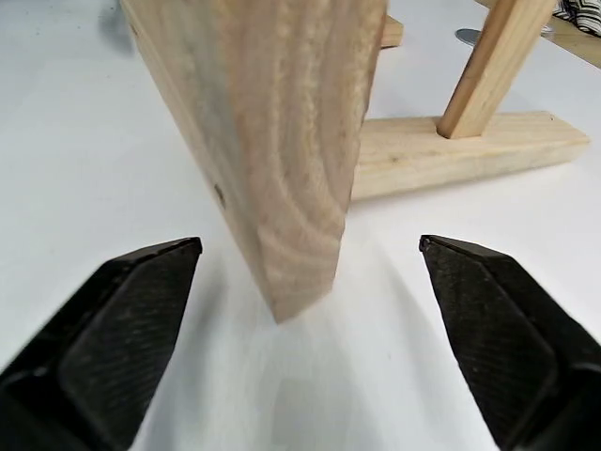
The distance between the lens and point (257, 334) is 0.113 meters.
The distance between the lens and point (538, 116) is 0.200 meters.
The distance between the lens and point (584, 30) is 0.523 meters.
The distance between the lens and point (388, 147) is 0.151 meters.
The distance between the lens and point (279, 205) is 0.073 meters.
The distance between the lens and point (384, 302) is 0.125 meters.
